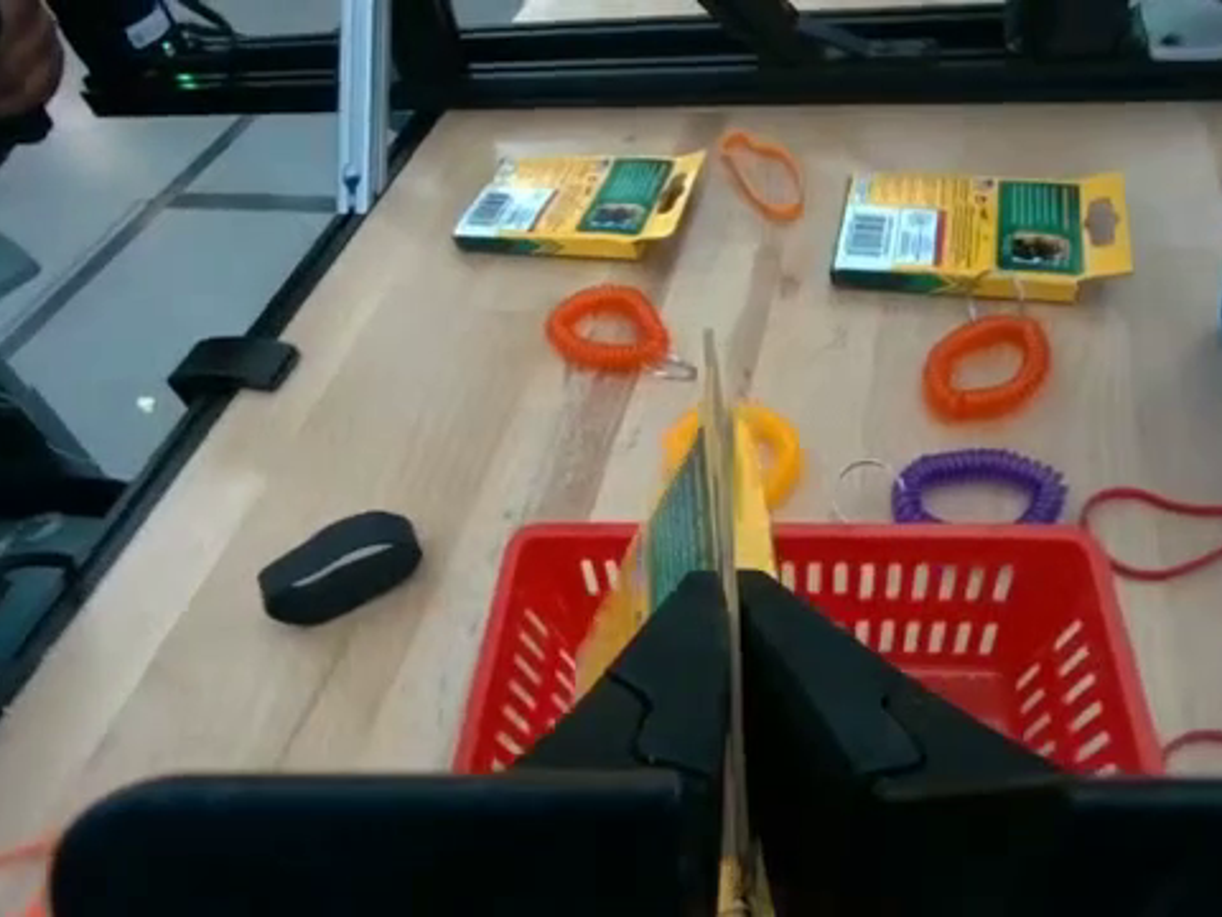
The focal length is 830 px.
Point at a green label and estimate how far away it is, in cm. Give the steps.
Position in the image: (1039, 217)
Opposite edges: (999, 227), (1078, 227)
Span in pixels = 1078 - 999 = 79 px
True span ~ 3.2 cm
Distance from the camera = focal length * true span / span in pixels = 830 * 3.2 / 79 = 33.6 cm
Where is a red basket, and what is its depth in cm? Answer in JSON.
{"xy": [978, 602], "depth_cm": 22.1}
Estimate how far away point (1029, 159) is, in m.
0.397
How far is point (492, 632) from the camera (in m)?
0.208
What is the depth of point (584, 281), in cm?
39.0
